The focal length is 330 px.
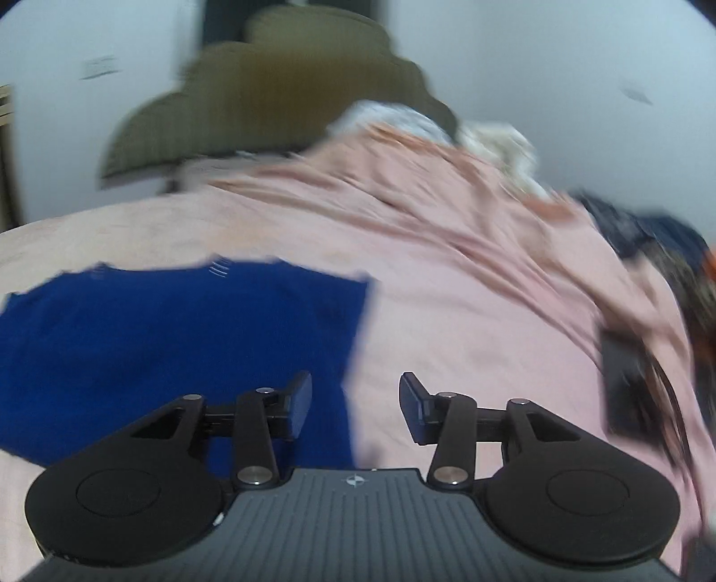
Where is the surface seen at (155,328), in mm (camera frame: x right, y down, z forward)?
(-174, 25, 255)

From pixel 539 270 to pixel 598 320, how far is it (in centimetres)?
10.0

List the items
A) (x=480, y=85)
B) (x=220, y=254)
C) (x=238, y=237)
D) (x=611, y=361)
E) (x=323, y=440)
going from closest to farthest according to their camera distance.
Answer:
(x=323, y=440)
(x=611, y=361)
(x=220, y=254)
(x=238, y=237)
(x=480, y=85)

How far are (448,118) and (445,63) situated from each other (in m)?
0.386

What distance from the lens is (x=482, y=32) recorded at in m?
1.609

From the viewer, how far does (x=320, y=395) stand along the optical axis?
21.5cm

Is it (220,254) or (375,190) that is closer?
(220,254)

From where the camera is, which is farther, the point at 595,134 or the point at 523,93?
the point at 523,93

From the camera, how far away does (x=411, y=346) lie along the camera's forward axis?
0.271 meters

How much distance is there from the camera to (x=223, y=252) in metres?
0.401

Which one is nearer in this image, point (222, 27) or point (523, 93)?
point (222, 27)

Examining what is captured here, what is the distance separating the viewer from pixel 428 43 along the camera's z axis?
1.534 m

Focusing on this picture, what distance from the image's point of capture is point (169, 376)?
21.5 centimetres

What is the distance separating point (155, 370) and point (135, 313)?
0.097 m

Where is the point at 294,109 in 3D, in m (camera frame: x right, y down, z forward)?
(-0.281, -0.910, 1.390)

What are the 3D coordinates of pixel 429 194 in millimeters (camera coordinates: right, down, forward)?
(144, -198, 597)

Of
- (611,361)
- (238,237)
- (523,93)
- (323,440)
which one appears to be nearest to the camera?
(323,440)

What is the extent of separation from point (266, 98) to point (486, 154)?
112.2cm

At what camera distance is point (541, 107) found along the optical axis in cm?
152.0

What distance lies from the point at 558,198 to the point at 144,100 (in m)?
1.541

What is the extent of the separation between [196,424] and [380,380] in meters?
0.178

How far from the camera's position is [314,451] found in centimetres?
17.8

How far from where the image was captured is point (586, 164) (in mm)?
1400
